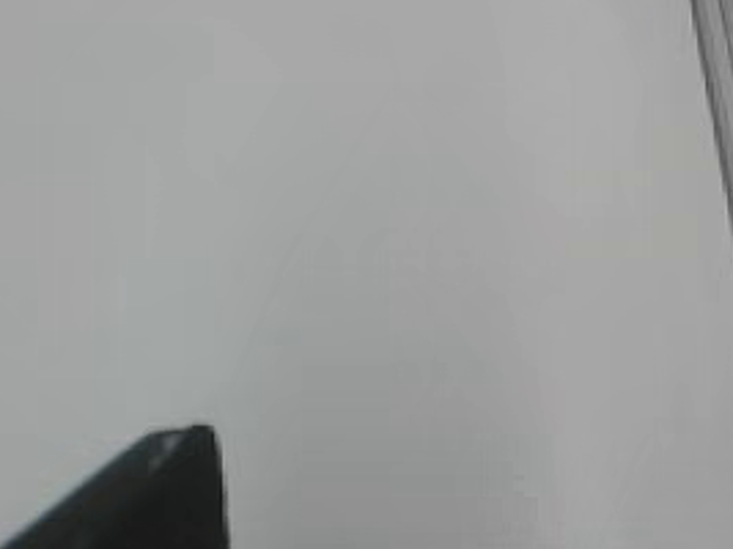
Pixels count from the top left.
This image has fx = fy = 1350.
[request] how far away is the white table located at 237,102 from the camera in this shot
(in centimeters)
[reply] 47.7 centimeters.
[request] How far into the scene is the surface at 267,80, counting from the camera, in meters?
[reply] 0.480 meters.
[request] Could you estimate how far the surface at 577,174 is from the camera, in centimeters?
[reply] 43.3 centimeters.
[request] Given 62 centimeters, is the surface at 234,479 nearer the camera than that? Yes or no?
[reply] Yes.
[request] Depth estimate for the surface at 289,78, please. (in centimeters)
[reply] 47.9 centimeters.
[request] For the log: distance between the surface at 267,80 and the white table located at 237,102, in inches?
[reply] 0.5 inches.
